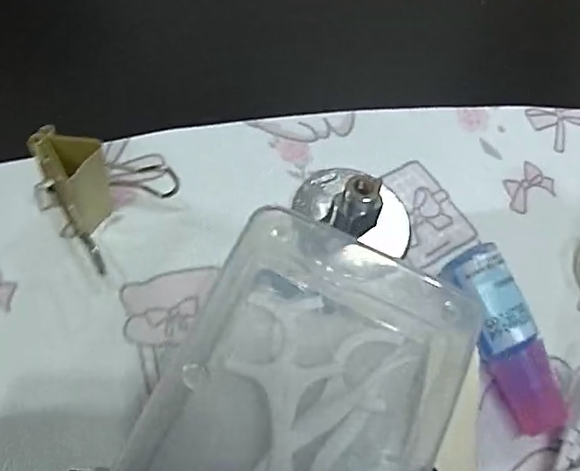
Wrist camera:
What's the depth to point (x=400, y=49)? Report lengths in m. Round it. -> 0.21 m
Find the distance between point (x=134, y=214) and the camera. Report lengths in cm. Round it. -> 16 cm
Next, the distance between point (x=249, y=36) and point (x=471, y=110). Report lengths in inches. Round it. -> 4 in
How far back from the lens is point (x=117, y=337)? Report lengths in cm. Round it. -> 14 cm
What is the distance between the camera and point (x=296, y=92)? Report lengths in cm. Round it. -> 19 cm
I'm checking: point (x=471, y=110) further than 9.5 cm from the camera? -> Yes
